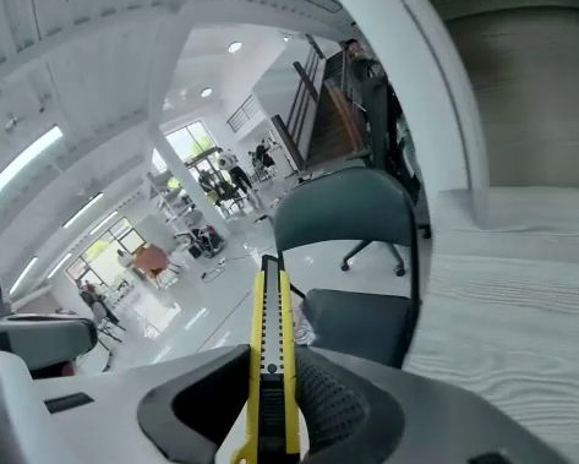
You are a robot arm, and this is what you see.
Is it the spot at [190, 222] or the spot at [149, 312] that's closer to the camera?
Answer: the spot at [149, 312]
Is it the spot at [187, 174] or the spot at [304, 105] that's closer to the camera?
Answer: the spot at [187, 174]
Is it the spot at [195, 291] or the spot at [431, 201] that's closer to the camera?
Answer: the spot at [431, 201]
